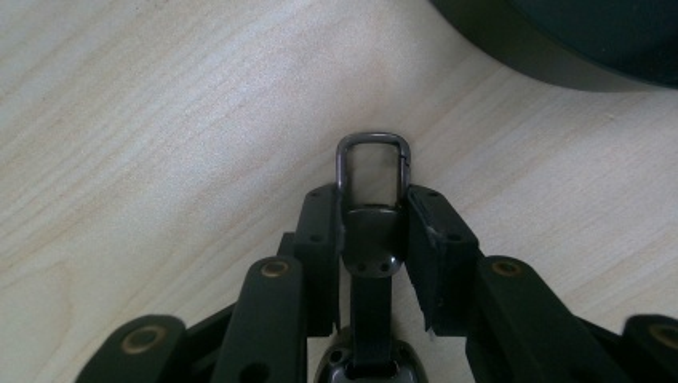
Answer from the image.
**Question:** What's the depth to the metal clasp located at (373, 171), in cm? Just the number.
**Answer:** 9.3

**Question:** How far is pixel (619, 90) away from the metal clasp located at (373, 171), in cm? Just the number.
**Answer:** 6.5

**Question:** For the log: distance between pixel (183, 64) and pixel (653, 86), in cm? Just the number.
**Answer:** 11.3

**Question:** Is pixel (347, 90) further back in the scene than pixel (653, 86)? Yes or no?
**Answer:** Yes

